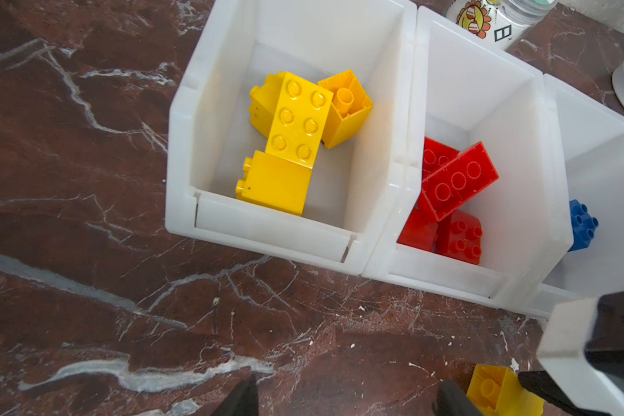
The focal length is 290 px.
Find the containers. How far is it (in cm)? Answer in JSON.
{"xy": [274, 237], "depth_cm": 17.5}
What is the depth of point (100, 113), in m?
0.194
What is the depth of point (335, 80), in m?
0.215
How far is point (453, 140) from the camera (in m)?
0.296
